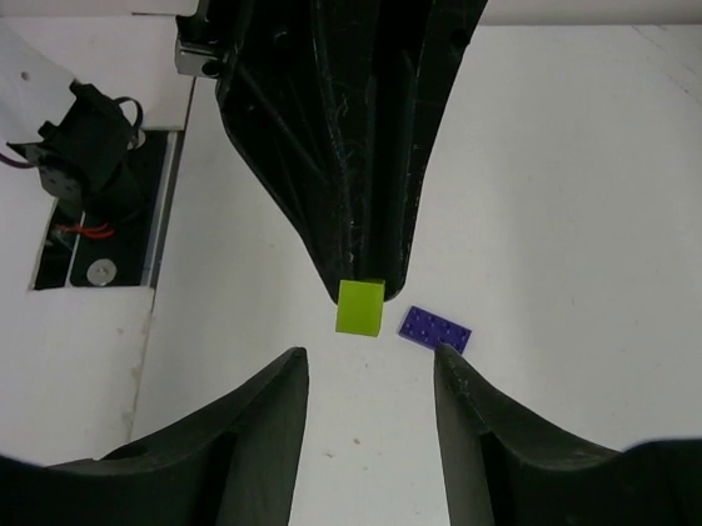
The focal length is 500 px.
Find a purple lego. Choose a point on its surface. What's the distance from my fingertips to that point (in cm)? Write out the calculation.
Where the fingertips would meet: pixel (370, 357), depth ≈ 14.9 cm
Purple lego: pixel (436, 327), depth ≈ 47.9 cm
Ahead = object depth - fingertip depth = 47.9 - 14.9 = 33.0 cm
Right of the fingertips ≈ 5.2 cm
Down from the fingertips ≈ 1.4 cm
Straight-line distance = sqrt(ahead^2 + right^2 + down^2) = sqrt(33.0^2 + 5.2^2 + 1.4^2) = 33.4 cm
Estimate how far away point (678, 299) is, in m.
0.496
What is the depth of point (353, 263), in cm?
14.8
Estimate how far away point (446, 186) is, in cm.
55.0
